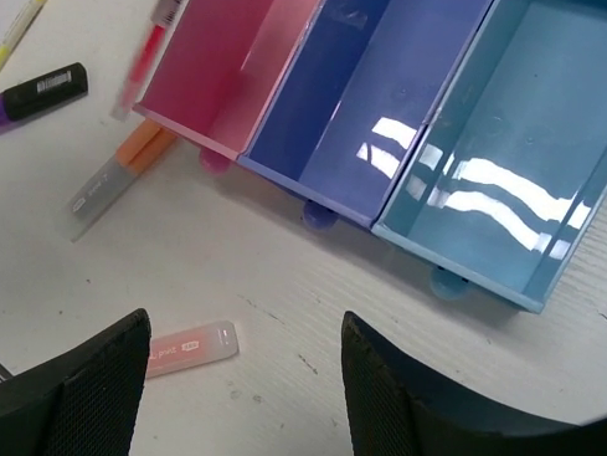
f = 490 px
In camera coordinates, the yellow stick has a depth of 41.7 centimeters.
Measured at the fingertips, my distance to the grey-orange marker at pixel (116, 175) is 23.6 centimeters.
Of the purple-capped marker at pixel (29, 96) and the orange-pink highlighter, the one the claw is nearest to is the orange-pink highlighter.
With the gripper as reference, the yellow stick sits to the left.
